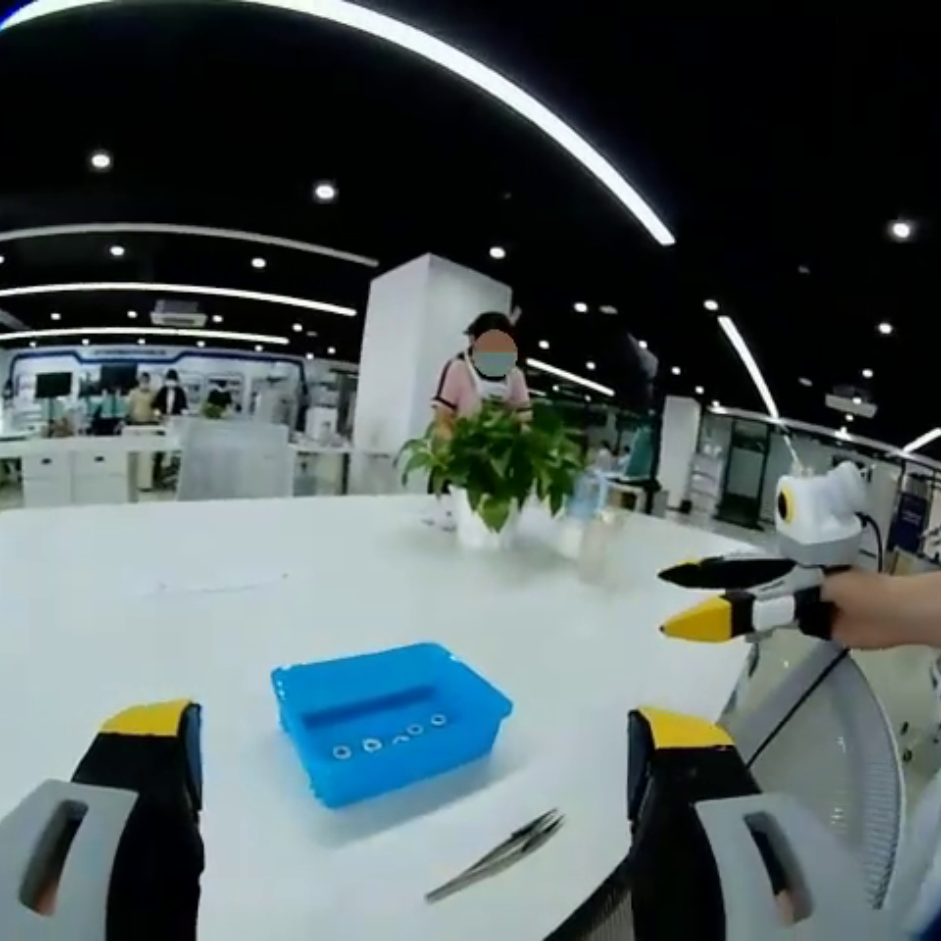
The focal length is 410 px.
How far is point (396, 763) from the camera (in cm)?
25.2
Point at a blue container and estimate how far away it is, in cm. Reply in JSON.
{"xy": [377, 724], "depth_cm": 33.4}
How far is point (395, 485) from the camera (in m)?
3.138
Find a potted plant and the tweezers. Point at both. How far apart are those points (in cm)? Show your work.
Potted plant: pixel (498, 459), depth ≈ 75.1 cm
Tweezers: pixel (524, 841), depth ≈ 21.4 cm
Difference in the image plane ≈ 33.5 cm
Depth difference = 75.1 − 21.4 = 53.7 cm
Total distance = √(difference in the image plane² + depth difference²) = √(33.5² + 53.7²) = 63.3 cm
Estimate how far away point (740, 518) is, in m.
4.327
